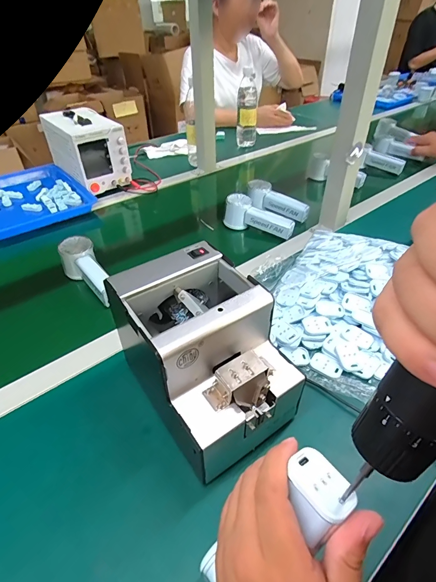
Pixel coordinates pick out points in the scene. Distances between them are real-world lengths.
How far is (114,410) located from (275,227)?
45.8 centimetres

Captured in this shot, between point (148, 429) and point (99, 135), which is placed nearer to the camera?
point (148, 429)

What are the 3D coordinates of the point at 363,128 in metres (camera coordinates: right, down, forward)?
(0.255, -0.284, 0.584)

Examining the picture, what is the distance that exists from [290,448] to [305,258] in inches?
15.82

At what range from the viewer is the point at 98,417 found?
375mm

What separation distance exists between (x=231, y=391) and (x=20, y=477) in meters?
0.24

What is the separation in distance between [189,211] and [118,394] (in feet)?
2.56

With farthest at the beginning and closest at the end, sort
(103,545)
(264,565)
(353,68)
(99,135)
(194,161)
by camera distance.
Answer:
(194,161) > (99,135) > (353,68) > (103,545) > (264,565)

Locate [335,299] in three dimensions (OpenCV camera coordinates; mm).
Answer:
(179, 12, 506)

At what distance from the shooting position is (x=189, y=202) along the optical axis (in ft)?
3.53

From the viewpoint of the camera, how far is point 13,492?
0.32 metres

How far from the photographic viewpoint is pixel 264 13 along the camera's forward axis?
1.42 metres

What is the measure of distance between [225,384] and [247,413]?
0.117 ft

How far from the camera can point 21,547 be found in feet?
0.96

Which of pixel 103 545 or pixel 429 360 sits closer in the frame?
pixel 429 360

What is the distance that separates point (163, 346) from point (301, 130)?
1347 mm

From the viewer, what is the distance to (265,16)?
1.43m

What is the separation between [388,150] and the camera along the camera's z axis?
103.2cm

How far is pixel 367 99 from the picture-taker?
0.54 meters

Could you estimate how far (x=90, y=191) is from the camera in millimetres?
844

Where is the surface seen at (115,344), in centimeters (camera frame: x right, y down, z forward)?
(-13.1, 6.8, 42.3)

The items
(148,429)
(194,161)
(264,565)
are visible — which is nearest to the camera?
(264,565)

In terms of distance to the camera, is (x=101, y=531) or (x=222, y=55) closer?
(x=101, y=531)
